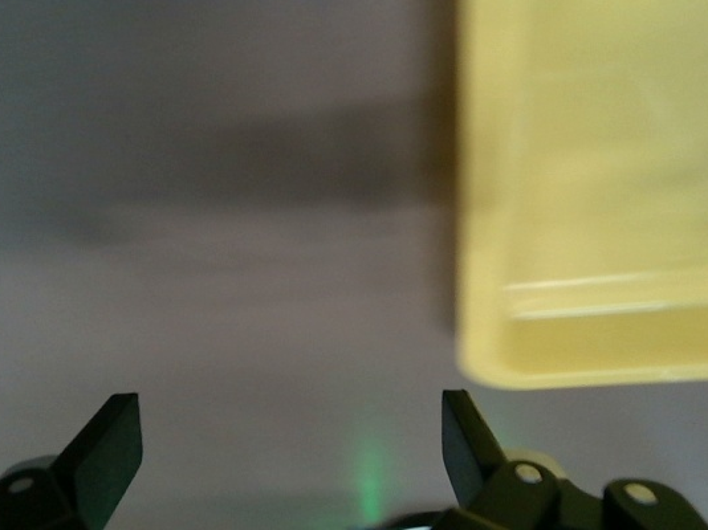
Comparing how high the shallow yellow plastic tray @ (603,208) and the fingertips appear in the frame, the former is higher.
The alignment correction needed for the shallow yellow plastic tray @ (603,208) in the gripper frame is 13 cm right and 6 cm up.
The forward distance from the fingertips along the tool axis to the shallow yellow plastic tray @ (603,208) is 5 cm.
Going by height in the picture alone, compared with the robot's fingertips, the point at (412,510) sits lower.
